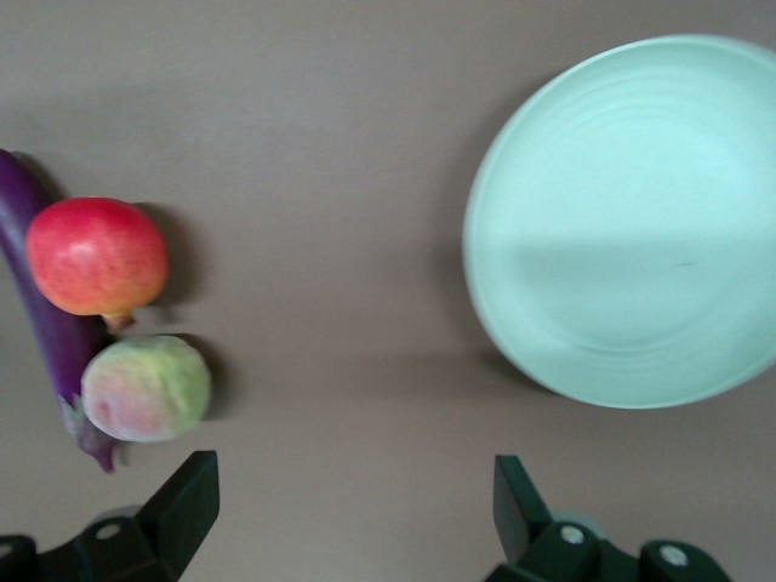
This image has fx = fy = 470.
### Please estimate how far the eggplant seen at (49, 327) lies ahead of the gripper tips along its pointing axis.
The eggplant seen at (49, 327): 0.162 meters.

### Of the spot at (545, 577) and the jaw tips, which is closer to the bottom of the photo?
The spot at (545, 577) is nearer the bottom of the photo than the jaw tips.

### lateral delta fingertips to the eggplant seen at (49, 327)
0.224 meters left.

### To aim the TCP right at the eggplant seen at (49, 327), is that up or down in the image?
I'd say up.

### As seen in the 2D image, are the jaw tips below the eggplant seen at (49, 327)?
Yes.

